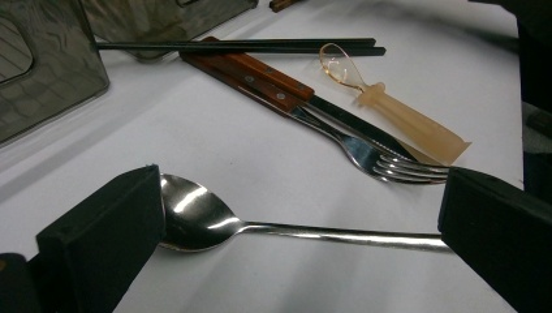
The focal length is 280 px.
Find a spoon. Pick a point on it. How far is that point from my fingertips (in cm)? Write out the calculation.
Where the fingertips would meet: at (300, 175), depth ≈ 11.4 cm
Spoon: at (435, 140), depth ≈ 18.4 cm
Ahead = object depth - fingertip depth = 18.4 - 11.4 = 7.0 cm
Right of the fingertips ≈ 9.5 cm
Down from the fingertips ≈ -1.8 cm
Distance = √(ahead² + right² + down²) = √(7.0² + 9.5² + (-1.8)²) = 11.9 cm
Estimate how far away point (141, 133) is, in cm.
16.9
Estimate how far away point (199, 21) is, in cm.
22.9
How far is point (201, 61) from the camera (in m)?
0.208
